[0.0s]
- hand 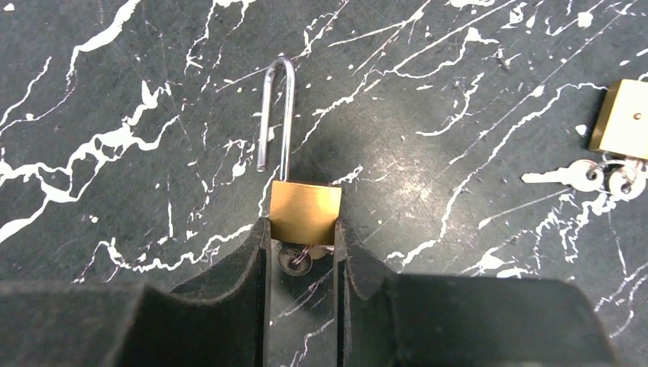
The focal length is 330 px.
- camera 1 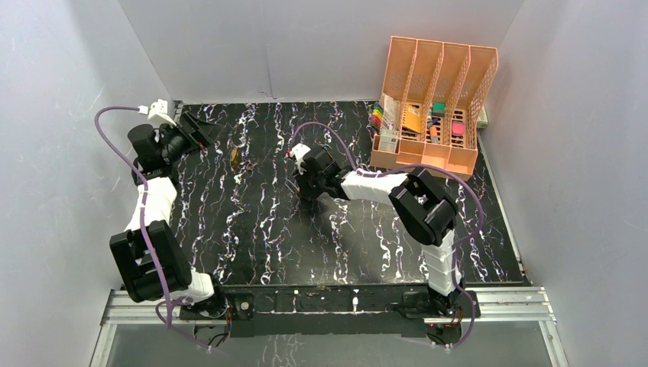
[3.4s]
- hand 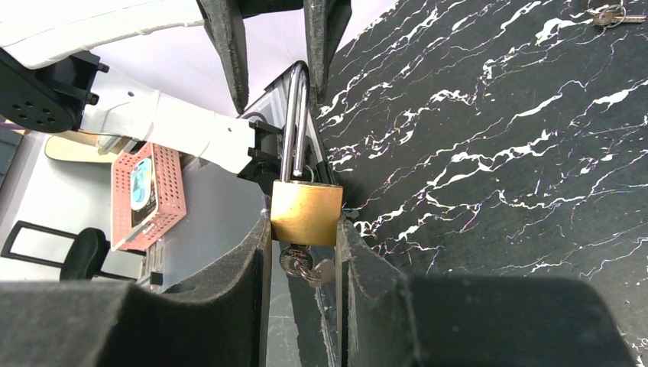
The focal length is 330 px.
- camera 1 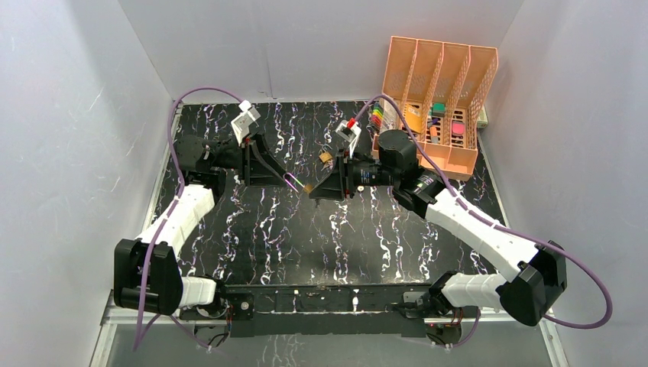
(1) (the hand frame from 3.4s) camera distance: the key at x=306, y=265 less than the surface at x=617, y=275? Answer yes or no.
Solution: yes
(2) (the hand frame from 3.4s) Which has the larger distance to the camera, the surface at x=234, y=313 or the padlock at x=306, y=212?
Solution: the padlock at x=306, y=212
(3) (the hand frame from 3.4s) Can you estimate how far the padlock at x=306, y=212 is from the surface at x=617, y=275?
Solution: 31.9 cm
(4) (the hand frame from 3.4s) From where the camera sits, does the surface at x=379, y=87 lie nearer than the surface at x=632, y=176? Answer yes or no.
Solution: no
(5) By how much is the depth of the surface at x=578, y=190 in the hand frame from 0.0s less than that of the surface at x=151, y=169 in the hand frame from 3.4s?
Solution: 72.2 cm
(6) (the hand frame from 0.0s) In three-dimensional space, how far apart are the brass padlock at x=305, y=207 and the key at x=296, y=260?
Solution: 2.9 cm
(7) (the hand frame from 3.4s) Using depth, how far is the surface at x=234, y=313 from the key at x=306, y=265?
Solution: 8.4 cm
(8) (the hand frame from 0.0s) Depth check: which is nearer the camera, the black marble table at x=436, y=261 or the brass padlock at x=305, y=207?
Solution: the brass padlock
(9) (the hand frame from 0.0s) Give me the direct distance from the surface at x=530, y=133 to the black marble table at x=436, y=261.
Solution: 7.4 cm
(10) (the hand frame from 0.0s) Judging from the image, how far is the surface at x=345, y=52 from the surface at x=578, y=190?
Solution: 12.8 cm
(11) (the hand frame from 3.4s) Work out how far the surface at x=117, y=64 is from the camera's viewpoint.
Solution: 64.5 cm
